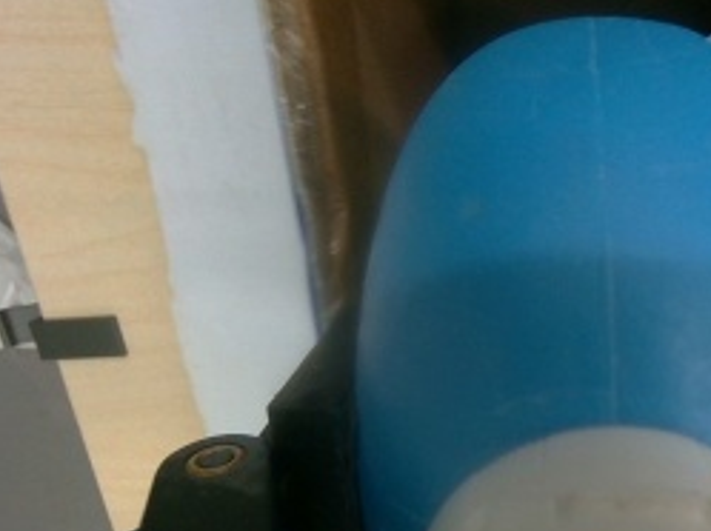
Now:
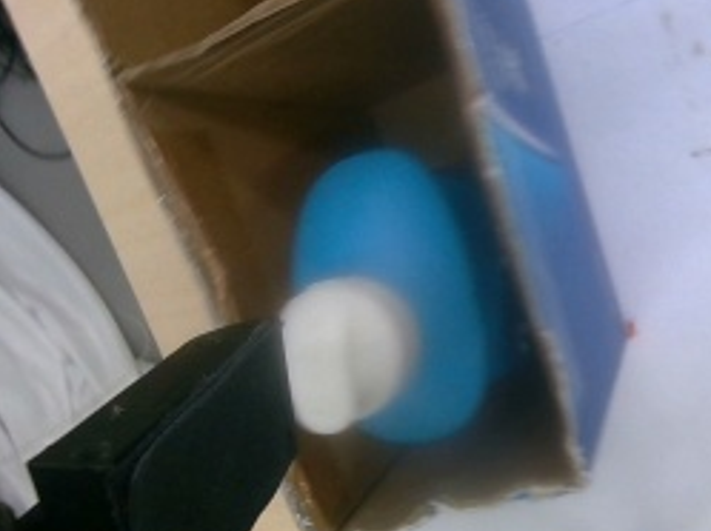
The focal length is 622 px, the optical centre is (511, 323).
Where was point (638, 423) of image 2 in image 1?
hidden
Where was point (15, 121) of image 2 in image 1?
out of view
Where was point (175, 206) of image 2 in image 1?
[295, 53]
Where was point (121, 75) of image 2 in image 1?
out of view
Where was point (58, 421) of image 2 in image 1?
out of view
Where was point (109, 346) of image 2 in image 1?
out of view
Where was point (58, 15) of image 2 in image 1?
out of view
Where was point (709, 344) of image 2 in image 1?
out of view
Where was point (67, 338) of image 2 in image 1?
out of view
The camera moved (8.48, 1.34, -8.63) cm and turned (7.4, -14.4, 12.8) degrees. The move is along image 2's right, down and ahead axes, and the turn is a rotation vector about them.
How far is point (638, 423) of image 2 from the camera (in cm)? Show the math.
Same point in image 1: hidden, so can't triangulate
Depth by eye ~ 33.5 cm
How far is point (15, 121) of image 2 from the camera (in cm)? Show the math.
Same point in image 1: out of view, so can't triangulate
Depth by eye ~ 115.2 cm
